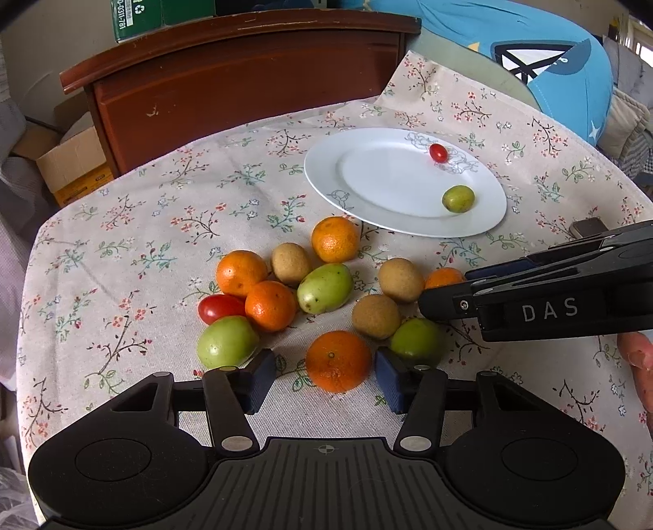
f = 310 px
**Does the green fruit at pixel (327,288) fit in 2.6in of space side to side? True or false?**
true

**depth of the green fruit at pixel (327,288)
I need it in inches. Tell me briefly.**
The green fruit at pixel (327,288) sits 7.0in from the camera.

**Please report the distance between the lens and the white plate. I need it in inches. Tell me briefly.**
In camera coordinates, the white plate has a depth of 11.4in.

